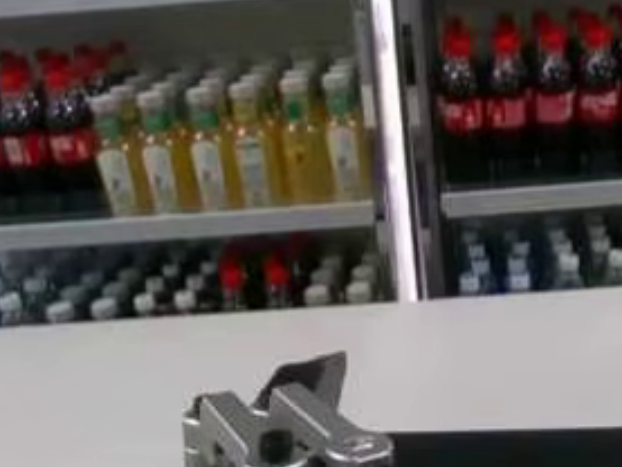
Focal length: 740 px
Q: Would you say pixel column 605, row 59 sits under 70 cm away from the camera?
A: No
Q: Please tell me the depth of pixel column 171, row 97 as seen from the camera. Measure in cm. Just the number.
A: 125.0
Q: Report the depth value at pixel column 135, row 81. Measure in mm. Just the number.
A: 1320
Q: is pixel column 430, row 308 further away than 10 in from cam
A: Yes
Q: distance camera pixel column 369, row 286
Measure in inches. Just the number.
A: 48.9
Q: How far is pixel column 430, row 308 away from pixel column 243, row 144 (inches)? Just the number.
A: 25.3
